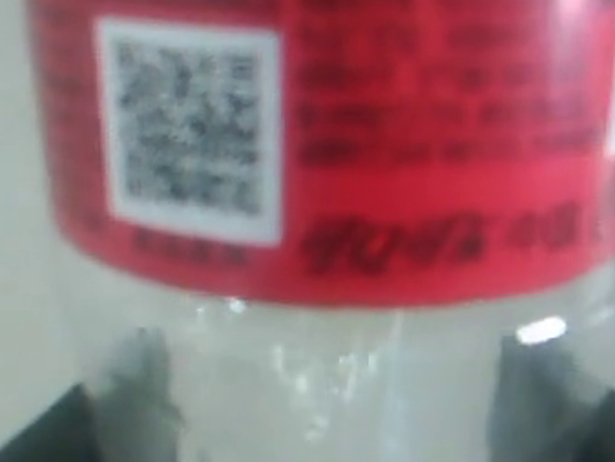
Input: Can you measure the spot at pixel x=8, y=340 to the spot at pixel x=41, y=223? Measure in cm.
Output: 3.7 centimeters.
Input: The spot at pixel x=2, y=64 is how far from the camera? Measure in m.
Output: 0.286 meters.
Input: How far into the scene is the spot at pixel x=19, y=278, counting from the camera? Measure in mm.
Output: 278 millimeters.
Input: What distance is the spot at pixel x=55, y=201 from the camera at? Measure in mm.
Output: 281 millimeters.
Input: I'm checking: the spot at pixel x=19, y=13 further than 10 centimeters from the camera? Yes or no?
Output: Yes.
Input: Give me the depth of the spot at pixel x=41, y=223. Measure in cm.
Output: 28.0 centimeters.
